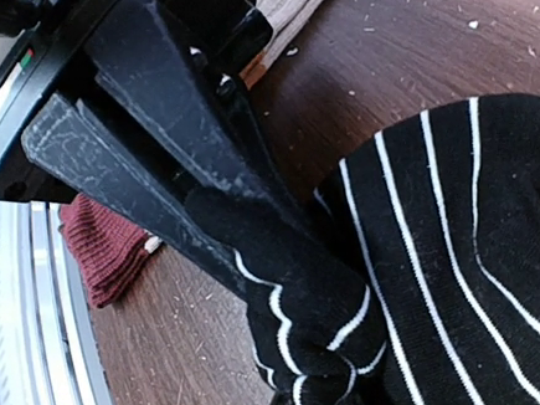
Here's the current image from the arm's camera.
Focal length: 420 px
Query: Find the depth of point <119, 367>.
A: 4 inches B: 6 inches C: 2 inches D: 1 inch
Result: B
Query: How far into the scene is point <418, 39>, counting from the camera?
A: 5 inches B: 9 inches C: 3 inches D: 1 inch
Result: A
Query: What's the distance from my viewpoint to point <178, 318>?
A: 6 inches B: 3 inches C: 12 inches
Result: A
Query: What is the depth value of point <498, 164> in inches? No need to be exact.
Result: 3 inches
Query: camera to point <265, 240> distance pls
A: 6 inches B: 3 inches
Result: B
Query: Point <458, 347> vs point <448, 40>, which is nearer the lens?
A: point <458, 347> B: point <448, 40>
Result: A
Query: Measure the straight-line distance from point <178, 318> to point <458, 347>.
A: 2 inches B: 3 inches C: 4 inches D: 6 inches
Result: C
